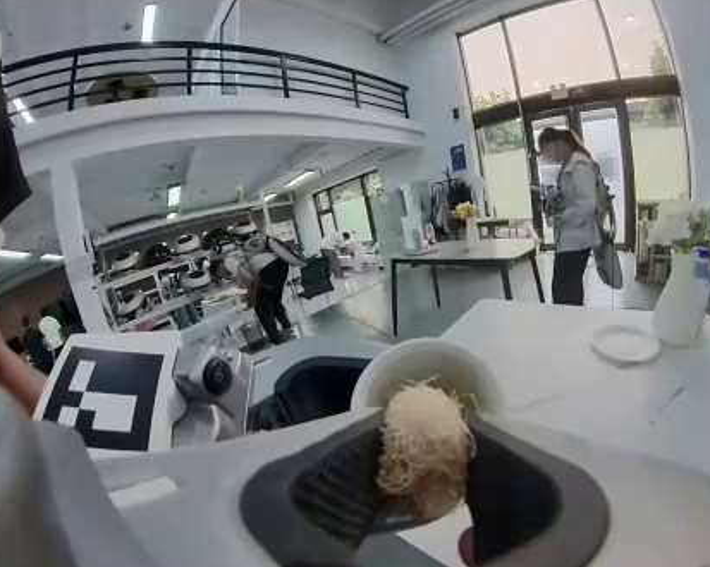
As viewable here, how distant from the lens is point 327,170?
6252mm

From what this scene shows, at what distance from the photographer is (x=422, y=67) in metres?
4.058

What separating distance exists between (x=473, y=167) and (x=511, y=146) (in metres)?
0.759

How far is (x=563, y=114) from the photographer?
106.74 inches

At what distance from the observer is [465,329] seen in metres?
0.642

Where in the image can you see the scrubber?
(425, 468)

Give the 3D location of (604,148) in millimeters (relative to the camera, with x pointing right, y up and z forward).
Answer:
(3534, 2101, 2424)

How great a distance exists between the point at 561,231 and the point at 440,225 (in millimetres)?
3401

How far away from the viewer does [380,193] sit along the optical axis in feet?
19.121

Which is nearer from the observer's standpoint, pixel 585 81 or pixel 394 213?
pixel 585 81

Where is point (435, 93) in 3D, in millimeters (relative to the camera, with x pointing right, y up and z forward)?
(1301, 3575, 4041)

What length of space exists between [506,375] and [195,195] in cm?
649.4

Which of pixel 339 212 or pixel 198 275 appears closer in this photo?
pixel 198 275

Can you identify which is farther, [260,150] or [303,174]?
[303,174]

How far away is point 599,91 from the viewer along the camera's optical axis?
2.149m

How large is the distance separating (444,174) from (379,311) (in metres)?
3.005

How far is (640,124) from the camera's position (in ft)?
6.161

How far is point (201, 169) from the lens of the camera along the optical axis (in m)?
3.905
